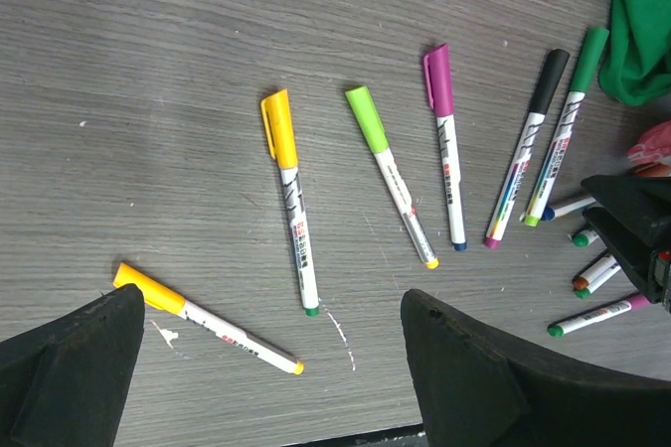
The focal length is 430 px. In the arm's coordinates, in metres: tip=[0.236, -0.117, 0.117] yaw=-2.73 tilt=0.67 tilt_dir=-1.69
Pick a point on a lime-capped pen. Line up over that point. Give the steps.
Lime-capped pen: pixel (358, 95)
Spot straight below the gripper: (203, 219)
Gap right in the picture ≈ 0.087 m
Gap up in the picture ≈ 0.067 m
Picture right, in the arm's axes = (cos(yaw), sin(yaw)) = (cos(-2.73), sin(-2.73)) = (-0.916, -0.400)
Picture up, in the arm's axes = (-sin(yaw), cos(yaw)) = (0.400, -0.916)
Move = gap right · picture right + gap up · picture up = 0.087 · (-0.916, -0.400) + 0.067 · (0.400, -0.916) = (-0.053, -0.096) m
New position = tip + move = (0.236, -0.117) + (-0.053, -0.096) = (0.183, -0.213) m
Distance to move = √((-0.053)² + (-0.096)²) = 0.110 m
Lined up to begin with (within 0.02 m)? 0.110 ≥ 0.02, so no
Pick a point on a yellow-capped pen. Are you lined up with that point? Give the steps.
Yellow-capped pen: pixel (162, 297)
Spot straight below the gripper: (203, 219)
Gap right in the picture ≈ -0.027 m
Gap up in the picture ≈ -0.040 m
Picture right, in the arm's axes = (cos(yaw), sin(yaw)) = (cos(-2.73), sin(-2.73)) = (-0.916, -0.400)
Picture up, in the arm's axes = (-sin(yaw), cos(yaw)) = (0.400, -0.916)
Move = gap right · picture right + gap up · picture up = -0.027 · (-0.916, -0.400) + (-0.040) · (0.400, -0.916) = (0.009, 0.047) m
New position = tip + move = (0.236, -0.117) + (0.009, 0.047) = (0.245, -0.070) m
Distance to move = √(0.009² + 0.047²) = 0.048 m
Lined up (within 0.02 m)? 0.048 ≥ 0.02, so no
